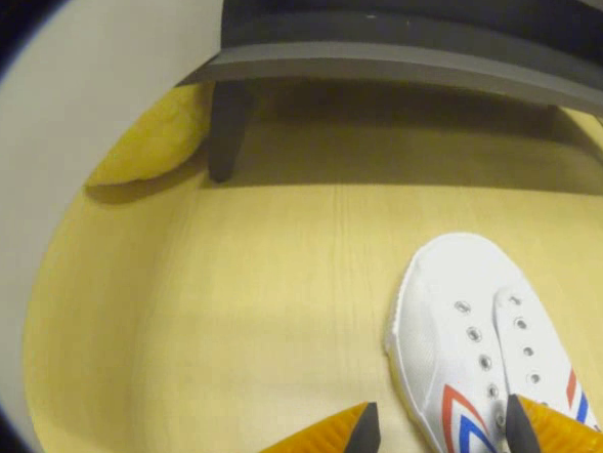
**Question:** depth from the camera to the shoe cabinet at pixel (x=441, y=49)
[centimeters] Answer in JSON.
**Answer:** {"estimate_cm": 19.1}

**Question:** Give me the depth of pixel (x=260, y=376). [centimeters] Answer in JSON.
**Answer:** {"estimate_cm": 17.4}

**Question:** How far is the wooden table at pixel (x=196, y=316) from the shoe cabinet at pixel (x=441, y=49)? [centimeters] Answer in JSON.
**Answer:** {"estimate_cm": 26.6}

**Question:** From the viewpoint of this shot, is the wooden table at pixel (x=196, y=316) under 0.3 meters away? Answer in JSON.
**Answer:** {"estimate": true}

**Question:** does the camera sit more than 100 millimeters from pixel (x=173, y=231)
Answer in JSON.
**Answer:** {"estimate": true}

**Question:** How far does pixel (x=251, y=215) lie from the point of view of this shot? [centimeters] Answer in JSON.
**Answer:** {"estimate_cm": 25.6}

